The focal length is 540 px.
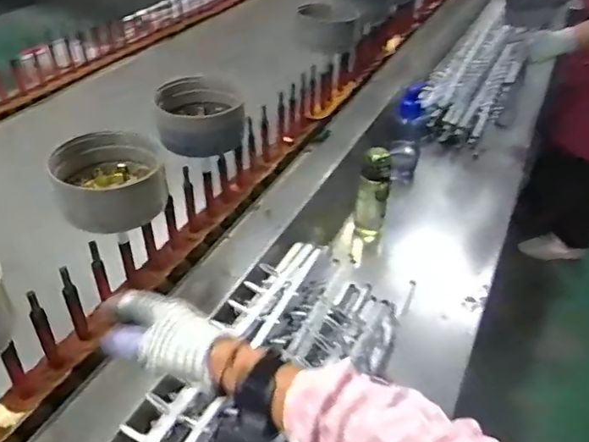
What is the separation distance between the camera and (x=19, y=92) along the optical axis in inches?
51.85

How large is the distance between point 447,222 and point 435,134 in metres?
0.339

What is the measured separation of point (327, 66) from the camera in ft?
4.167

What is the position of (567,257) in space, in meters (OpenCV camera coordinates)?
(1.206, 0.163, 2.333)

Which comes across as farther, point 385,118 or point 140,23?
point 140,23

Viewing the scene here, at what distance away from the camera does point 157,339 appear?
50.1 centimetres

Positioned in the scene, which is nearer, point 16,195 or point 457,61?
point 16,195

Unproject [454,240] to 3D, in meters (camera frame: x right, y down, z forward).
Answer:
(0.548, 0.065, 1.826)

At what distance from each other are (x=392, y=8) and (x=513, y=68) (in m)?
0.492

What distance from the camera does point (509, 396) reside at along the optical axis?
6.611 ft

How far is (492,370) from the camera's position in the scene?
200.4 cm

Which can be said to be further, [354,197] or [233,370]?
[354,197]

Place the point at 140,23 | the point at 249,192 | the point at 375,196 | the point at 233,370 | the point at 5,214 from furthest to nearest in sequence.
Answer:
the point at 140,23 > the point at 5,214 > the point at 375,196 > the point at 249,192 > the point at 233,370

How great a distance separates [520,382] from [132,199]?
1.783 meters

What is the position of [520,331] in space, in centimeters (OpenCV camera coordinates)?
(82.4, 40.2, 192.8)

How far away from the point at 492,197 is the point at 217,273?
1091 millimetres

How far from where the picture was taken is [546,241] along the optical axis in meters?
2.287

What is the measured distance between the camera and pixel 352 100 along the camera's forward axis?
1.375 meters

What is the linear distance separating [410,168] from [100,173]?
91.9 centimetres

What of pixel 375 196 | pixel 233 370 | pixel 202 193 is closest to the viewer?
pixel 233 370

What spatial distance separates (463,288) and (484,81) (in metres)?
0.729

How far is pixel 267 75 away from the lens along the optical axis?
1276 mm

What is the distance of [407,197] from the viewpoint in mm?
1765
